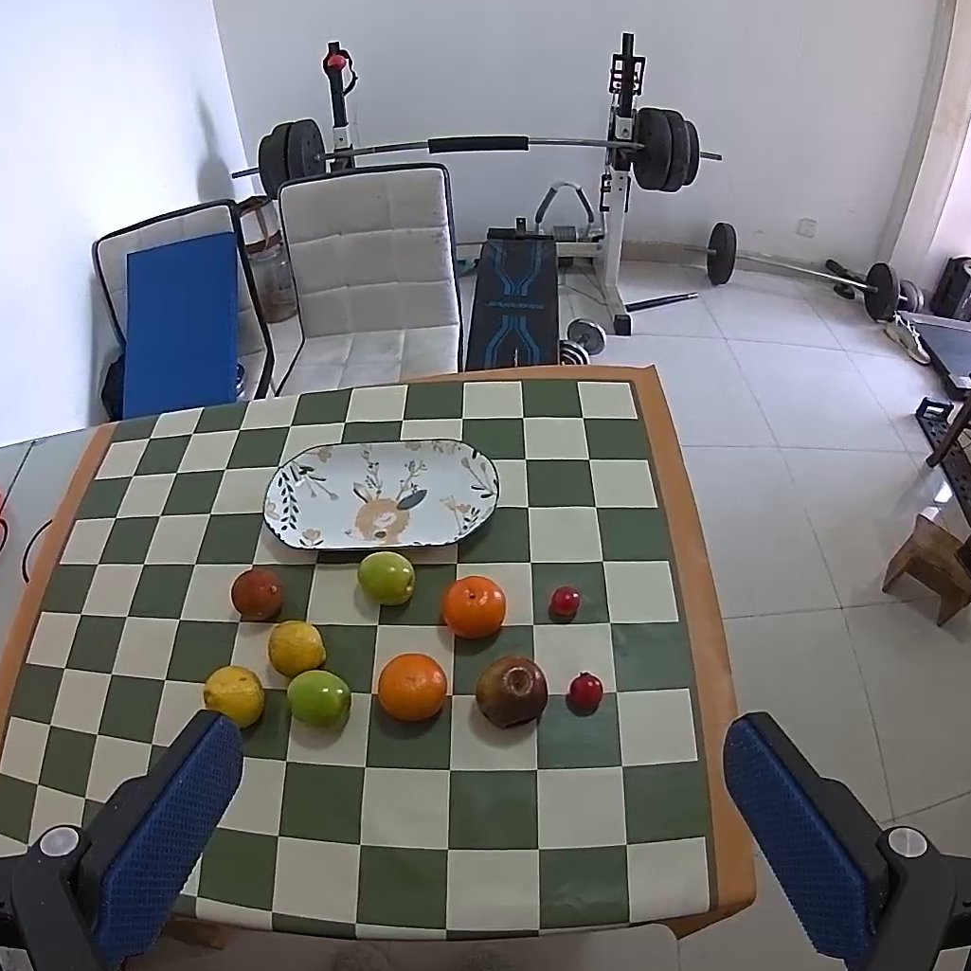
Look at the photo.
The lemon at pixel (235, 693) is fixed in place; which horizontal direction should the larger orange at pixel (414, 685) be shifted to reach it?
(A) left
(B) right
A
Up or down in the image: which way must the plate at pixel (408, 493) move to reach the lemon at pixel (235, 693)?
(A) up
(B) down
B
Moving the lemon at pixel (235, 693) horizontally to reach the plate at pixel (408, 493): right or left?
(A) left
(B) right
B
Which vertical direction in the image is the plate at pixel (408, 493) from the larger orange at pixel (414, 685)? Choose up or down.
(A) down
(B) up
B
Is a finger opening of 43 mm too small for the larger orange at pixel (414, 685)?
(A) No
(B) Yes
B
